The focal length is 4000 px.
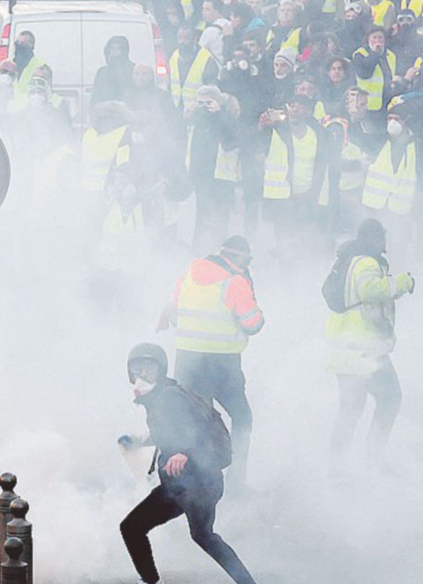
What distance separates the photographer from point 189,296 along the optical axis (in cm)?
1891

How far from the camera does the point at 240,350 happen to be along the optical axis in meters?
19.1

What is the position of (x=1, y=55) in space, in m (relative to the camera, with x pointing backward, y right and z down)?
(-34.56, -1.81, -2.05)

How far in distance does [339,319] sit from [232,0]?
2039 cm

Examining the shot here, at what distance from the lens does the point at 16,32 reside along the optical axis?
34.6 meters

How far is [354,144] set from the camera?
3121 centimetres

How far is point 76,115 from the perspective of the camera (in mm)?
33653

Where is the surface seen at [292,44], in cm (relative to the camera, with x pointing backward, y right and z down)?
(-3710, 76, -229)

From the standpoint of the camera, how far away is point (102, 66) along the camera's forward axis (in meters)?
33.7

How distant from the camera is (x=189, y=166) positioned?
3116cm

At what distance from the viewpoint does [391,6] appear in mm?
37317

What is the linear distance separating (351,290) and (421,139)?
460 inches

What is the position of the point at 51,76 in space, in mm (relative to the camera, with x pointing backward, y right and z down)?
(-33028, -1325, -1779)

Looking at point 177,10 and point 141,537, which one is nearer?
point 141,537

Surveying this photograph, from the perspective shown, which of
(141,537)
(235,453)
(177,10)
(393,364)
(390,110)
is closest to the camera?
(141,537)

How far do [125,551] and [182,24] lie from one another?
75.6ft

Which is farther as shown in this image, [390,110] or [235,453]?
[390,110]

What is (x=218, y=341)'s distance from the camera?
18953 millimetres

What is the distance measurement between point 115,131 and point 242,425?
793cm

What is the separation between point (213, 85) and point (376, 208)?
3.49 meters

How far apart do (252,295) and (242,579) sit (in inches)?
133

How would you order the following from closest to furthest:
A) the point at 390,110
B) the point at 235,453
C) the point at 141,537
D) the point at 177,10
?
1. the point at 141,537
2. the point at 235,453
3. the point at 390,110
4. the point at 177,10

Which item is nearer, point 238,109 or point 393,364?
point 393,364
